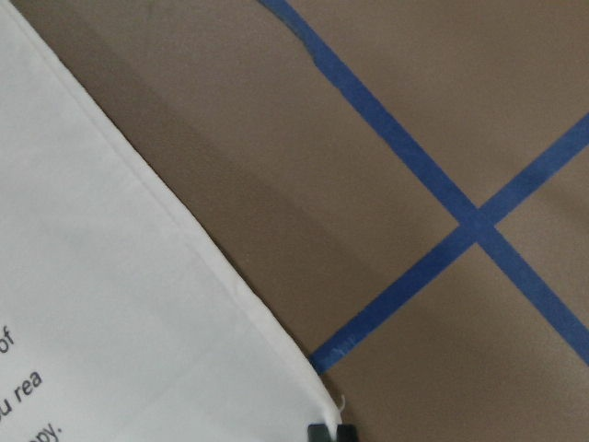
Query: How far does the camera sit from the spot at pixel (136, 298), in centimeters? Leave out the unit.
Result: 19.2
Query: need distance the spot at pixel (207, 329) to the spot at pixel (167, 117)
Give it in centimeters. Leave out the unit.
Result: 9.9
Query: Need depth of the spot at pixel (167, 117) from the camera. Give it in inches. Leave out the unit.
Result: 7.8
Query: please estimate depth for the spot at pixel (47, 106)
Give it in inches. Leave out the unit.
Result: 7.9
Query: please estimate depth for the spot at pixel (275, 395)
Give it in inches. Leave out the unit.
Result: 7.0
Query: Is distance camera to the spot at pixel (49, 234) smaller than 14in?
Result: Yes
